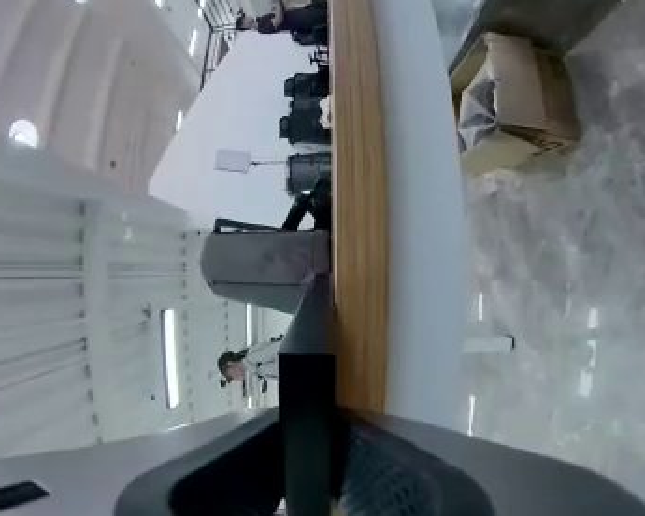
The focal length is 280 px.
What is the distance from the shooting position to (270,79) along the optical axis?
3.774 metres

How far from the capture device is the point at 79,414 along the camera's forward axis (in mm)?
1795

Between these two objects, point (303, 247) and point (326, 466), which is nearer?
point (326, 466)

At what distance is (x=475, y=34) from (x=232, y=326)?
5567mm

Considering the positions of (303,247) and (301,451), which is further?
(303,247)

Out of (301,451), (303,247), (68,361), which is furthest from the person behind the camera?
(68,361)

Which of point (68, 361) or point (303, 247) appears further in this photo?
point (68, 361)

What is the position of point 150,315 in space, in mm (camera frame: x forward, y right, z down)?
(3088, -2113, 698)

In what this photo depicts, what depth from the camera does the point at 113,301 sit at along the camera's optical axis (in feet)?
8.026

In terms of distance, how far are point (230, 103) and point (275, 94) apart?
67.3 centimetres

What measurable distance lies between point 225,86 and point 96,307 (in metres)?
3.519

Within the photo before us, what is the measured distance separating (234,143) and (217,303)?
287.5 centimetres

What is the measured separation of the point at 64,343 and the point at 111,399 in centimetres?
66.5

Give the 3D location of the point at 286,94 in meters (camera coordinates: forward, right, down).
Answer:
(3.749, -0.498, -2.375)

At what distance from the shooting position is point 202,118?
12.197ft

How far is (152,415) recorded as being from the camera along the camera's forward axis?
283.1 centimetres

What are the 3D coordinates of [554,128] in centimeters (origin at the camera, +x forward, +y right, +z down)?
(63.9, 66.1, -37.2)

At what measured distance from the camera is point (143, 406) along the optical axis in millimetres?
2697

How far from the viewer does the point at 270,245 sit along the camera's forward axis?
57.6 centimetres

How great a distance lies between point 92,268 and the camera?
6.785 feet

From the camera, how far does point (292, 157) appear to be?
3.620 meters

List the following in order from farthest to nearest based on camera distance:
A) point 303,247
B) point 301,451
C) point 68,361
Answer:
point 68,361 > point 303,247 > point 301,451

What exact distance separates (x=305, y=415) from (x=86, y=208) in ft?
9.784
